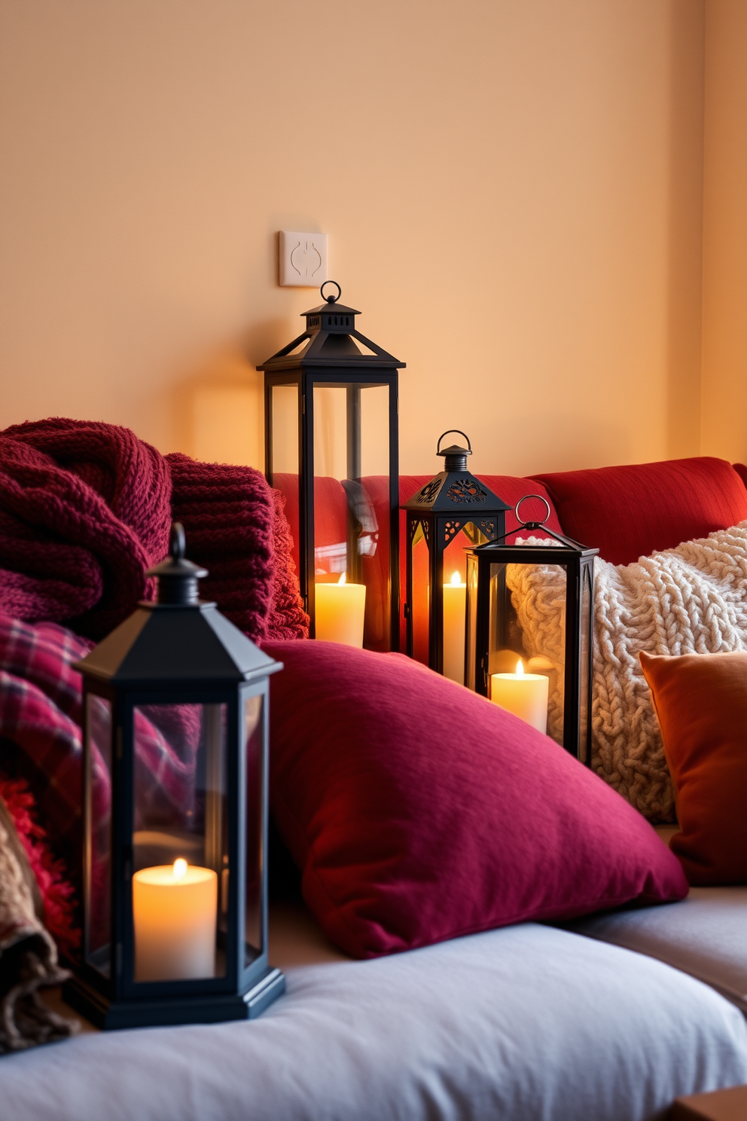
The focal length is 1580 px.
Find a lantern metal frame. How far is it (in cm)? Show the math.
Position in the image: (192, 684)
Edge pixels: (172, 1020), (178, 526)
Apparent size = √((178 − 172)² + (1020 − 526)²) = 494 px
Actual size ≈ 34.0 cm
Depth = focal length × actual size ÷ apparent size = 1580 × 34.0 ÷ 494 = 108.7 cm
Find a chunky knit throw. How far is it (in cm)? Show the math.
Position in the image: (240, 545)
Edge pixels: (186, 455), (287, 636)
Apparent size = √((287 − 186)² + (636 − 455)²) = 207 px
Actual size ≈ 21.1 cm
Depth = focal length × actual size ÷ apparent size = 1580 × 21.1 ÷ 207 = 161.1 cm
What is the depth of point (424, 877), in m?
1.200
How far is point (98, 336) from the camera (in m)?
1.953
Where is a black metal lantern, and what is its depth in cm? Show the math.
Position in the image: (177, 815)
Edge pixels: (172, 1021), (177, 523)
Apparent size = √((177 − 172)² + (1021 − 523)²) = 498 px
Actual size ≈ 34.7 cm
Depth = focal length × actual size ÷ apparent size = 1580 × 34.7 ÷ 498 = 110.1 cm
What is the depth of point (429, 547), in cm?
183.8
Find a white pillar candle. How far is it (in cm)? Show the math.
Position in the image: (175, 921)
Edge pixels: (172, 980), (179, 858)
Apparent size = √((179 − 172)² + (980 − 858)²) = 122 px
Actual size ≈ 8.5 cm
Depth = focal length × actual size ÷ apparent size = 1580 × 8.5 ÷ 122 = 110.1 cm
